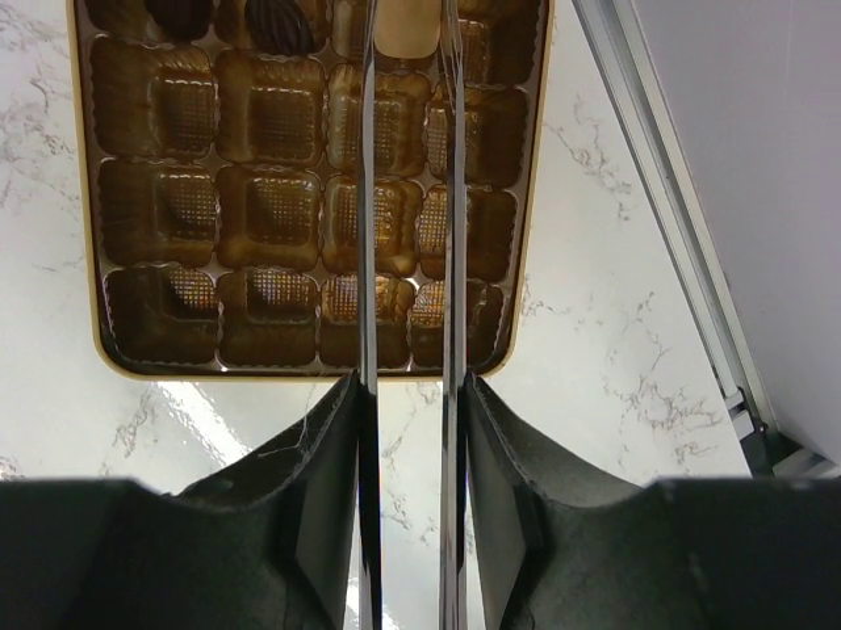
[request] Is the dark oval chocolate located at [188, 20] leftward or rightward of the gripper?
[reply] left
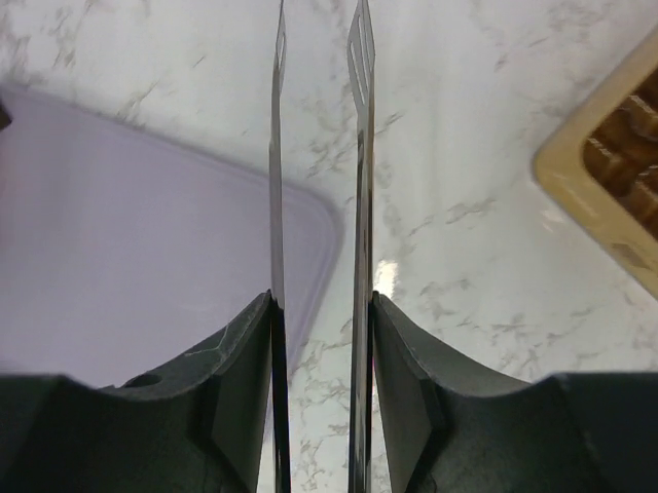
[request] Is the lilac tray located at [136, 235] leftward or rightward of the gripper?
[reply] left
